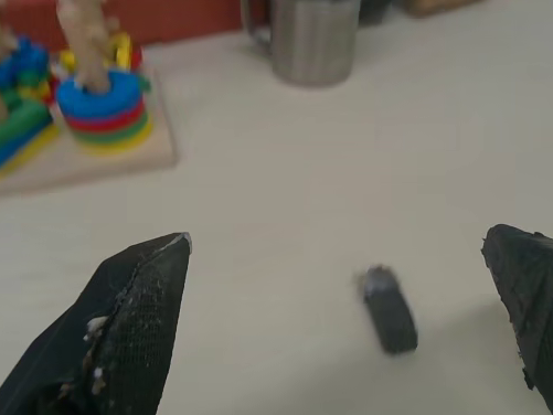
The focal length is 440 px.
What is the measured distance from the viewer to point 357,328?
0.205 meters

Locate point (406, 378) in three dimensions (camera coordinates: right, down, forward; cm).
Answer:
(5.7, 7.5, 18.7)

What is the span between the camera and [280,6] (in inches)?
12.68

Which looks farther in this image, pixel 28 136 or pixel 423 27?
pixel 423 27

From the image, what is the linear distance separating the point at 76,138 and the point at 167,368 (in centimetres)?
23.4

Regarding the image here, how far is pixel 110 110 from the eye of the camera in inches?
10.46

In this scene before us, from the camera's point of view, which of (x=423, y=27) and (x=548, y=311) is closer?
(x=548, y=311)

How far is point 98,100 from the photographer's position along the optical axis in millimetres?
266

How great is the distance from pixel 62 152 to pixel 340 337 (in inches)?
8.21

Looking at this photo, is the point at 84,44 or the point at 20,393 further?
the point at 84,44

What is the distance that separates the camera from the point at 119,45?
32.8cm

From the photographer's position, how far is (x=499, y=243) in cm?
9.2

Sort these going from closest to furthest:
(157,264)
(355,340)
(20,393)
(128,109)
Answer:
1. (20,393)
2. (157,264)
3. (355,340)
4. (128,109)

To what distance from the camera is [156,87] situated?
343 millimetres

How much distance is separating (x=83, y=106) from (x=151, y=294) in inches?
8.59

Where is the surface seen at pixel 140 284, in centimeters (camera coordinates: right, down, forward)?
(-2.3, 1.3, 7.5)

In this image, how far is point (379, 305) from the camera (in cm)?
19.7

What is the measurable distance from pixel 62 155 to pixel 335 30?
21.2 centimetres

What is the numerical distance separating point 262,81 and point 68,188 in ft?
0.575

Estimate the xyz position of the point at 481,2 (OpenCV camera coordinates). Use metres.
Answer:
(0.247, -0.247, 0.504)

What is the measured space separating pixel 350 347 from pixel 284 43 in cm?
24.2

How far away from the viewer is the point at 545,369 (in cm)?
7.6

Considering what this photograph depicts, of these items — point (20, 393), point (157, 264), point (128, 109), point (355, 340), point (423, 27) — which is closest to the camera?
point (20, 393)
